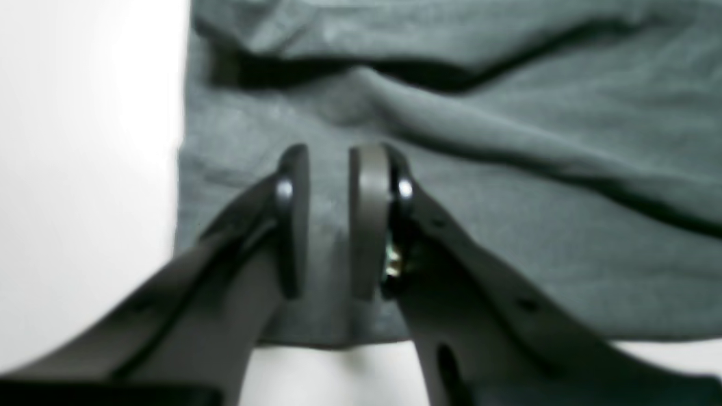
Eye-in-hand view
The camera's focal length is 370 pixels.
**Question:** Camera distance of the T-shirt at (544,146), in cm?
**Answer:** 16.4 cm

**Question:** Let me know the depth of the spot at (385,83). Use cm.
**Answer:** 15.9 cm

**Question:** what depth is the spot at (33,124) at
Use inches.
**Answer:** 6.1 in

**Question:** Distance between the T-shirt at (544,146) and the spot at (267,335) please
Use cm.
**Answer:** 14.0 cm

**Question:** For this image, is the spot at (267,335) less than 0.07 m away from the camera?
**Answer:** no

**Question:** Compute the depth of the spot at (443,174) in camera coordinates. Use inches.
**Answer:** 6.3 in

